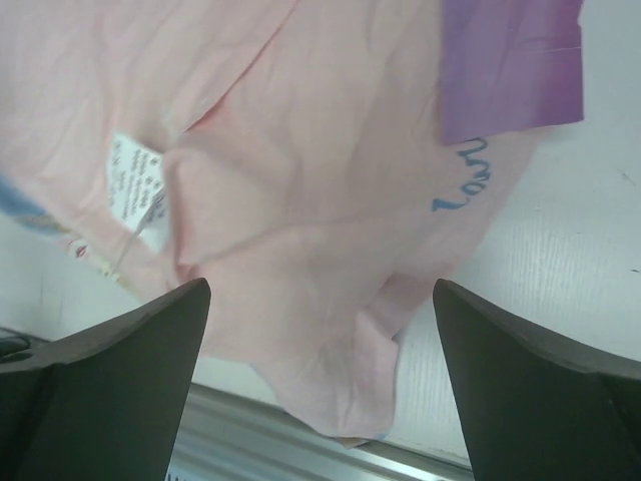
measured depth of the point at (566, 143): 12.7in
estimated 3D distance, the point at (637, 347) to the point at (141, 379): 14.4in
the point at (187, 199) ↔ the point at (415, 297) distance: 8.6in
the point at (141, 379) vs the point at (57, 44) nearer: the point at (141, 379)
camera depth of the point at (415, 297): 13.6in
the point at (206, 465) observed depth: 17.3in
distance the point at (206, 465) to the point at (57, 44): 17.0in
